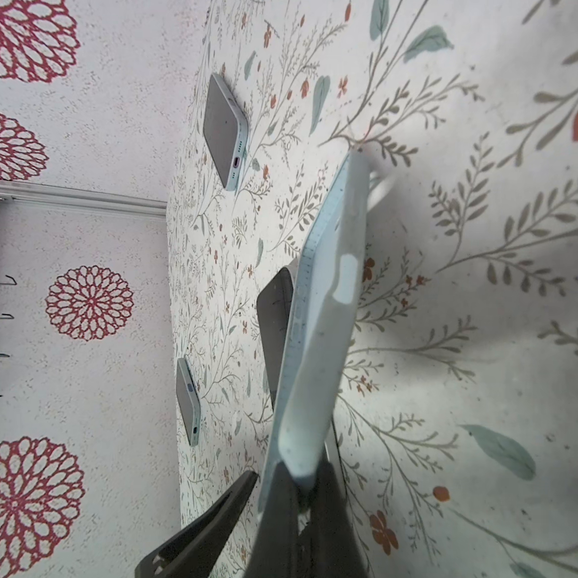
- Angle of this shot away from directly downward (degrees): 63°
